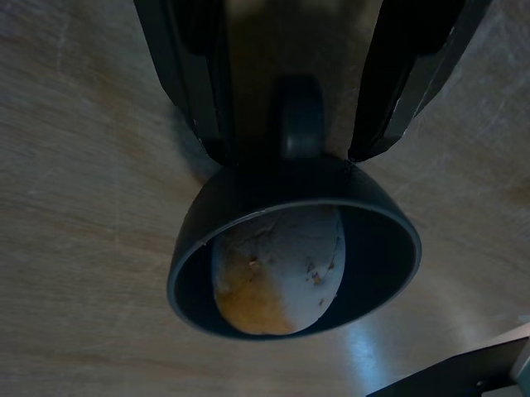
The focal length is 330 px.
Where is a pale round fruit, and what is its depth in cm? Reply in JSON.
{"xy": [278, 262], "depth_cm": 11.7}
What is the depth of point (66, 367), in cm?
31.0
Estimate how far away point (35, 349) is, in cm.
27.0
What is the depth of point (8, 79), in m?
0.109
